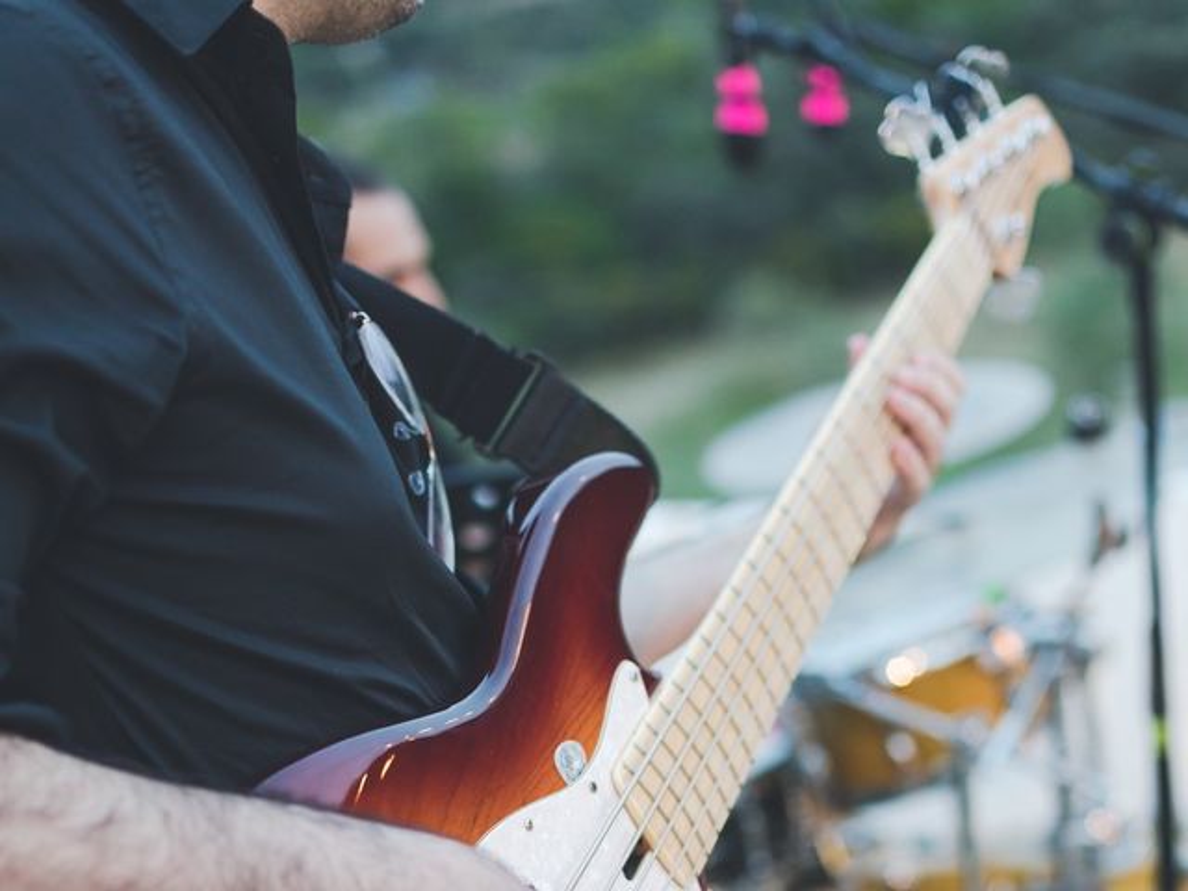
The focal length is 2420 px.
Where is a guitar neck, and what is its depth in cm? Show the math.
Pixel: (789, 578)
Opposite edges: (650, 845), (968, 221)
Apparent size = √((968 − 650)² + (845 − 221)²) = 700 px
True size ≈ 42.7 cm
Depth = focal length × true size / apparent size = 2420 × 42.7 / 700 = 147.6 cm
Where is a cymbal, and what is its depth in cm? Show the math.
Pixel: (802, 414)
Opposite edges: (702, 459), (1055, 392)
Apparent size = √((1055 − 702)² + (459 − 392)²) = 359 px
True size ≈ 46.5 cm
Depth = focal length × true size / apparent size = 2420 × 46.5 / 359 = 313.5 cm
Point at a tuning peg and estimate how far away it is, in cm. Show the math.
Pixel: (914, 127)
Opposite edges: (890, 103), (945, 151)
Apparent size = √((945 − 890)² + (151 − 103)²) = 73 px
True size ≈ 5.5 cm
Depth = focal length × true size / apparent size = 2420 × 5.5 / 73 = 182.3 cm
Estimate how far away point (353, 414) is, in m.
1.234
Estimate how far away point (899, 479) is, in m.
1.657
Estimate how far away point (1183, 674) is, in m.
3.616
